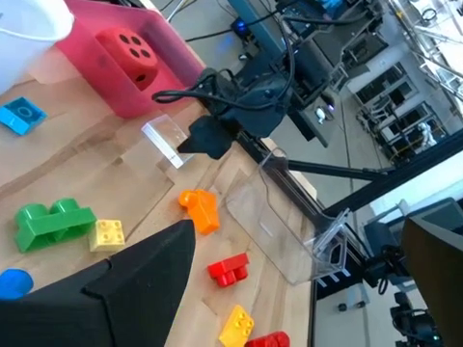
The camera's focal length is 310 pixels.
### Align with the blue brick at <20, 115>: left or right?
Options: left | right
left

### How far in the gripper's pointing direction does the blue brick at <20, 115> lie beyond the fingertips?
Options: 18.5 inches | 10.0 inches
10.0 inches

